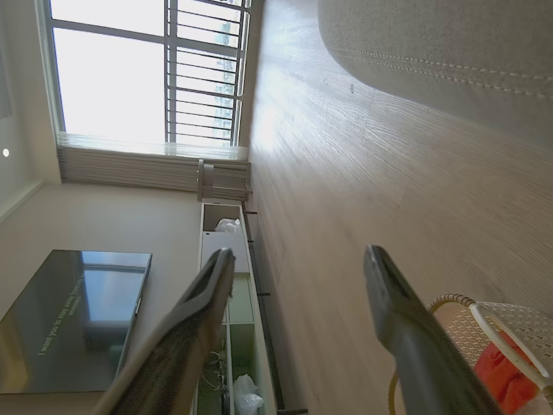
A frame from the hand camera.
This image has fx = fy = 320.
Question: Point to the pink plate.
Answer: I can't find the pink plate in this picture.

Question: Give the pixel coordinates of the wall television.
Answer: column 62, row 319

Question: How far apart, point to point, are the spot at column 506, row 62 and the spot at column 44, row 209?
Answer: 3.87 m.

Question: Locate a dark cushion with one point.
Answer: I can't see the dark cushion here.

